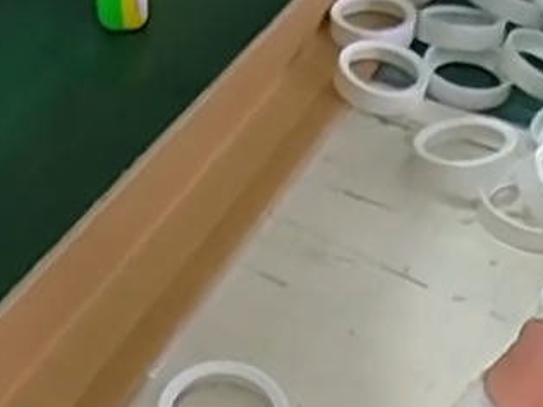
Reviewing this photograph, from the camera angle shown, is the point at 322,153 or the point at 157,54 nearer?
the point at 322,153

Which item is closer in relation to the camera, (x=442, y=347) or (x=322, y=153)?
(x=442, y=347)

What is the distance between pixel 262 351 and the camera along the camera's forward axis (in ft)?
1.430

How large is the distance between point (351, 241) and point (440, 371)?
0.277 ft

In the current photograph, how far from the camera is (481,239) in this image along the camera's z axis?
1.650ft

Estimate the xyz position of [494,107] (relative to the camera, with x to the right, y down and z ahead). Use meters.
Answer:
(0.129, -0.056, 0.587)

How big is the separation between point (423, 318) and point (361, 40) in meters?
0.203

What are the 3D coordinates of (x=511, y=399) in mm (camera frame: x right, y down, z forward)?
(48, 39, 205)

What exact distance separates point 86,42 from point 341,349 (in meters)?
0.305

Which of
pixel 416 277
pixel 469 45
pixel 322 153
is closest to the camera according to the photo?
pixel 416 277

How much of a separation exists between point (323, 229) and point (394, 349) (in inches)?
3.12

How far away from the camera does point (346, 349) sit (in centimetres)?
44.3

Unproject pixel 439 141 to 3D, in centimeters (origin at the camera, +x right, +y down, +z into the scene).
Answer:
(8.9, -3.3, 53.8)

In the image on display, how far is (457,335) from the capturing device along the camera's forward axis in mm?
456

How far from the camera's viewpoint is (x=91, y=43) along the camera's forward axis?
0.645 metres

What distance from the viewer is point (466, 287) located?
478mm

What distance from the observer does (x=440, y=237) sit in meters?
0.504

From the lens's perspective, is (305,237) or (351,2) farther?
(351,2)

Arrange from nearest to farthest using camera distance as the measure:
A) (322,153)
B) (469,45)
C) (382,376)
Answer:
1. (382,376)
2. (322,153)
3. (469,45)

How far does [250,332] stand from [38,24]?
1.017 ft

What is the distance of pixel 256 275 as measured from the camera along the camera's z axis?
473 millimetres

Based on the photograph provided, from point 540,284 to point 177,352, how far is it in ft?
0.579

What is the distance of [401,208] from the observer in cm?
51.6
